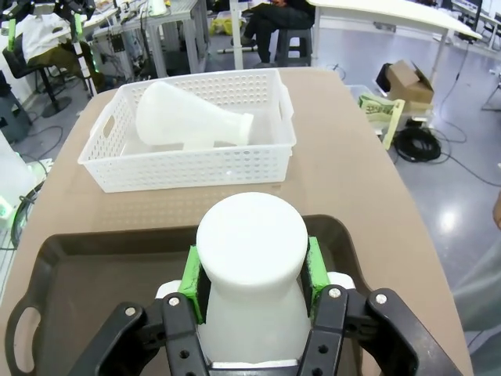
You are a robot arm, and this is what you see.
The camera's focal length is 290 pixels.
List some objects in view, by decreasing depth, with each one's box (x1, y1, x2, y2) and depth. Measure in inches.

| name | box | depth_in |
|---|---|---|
| gray stool | [275, 29, 312, 67] | 94.7 |
| white table | [99, 0, 209, 78] | 68.1 |
| black cable coil | [394, 128, 442, 163] | 65.9 |
| white table | [52, 8, 118, 42] | 64.7 |
| cardboard box | [387, 60, 434, 112] | 63.3 |
| white plastic basket | [78, 69, 296, 193] | 16.6 |
| brown serving tray | [5, 215, 369, 376] | 11.6 |

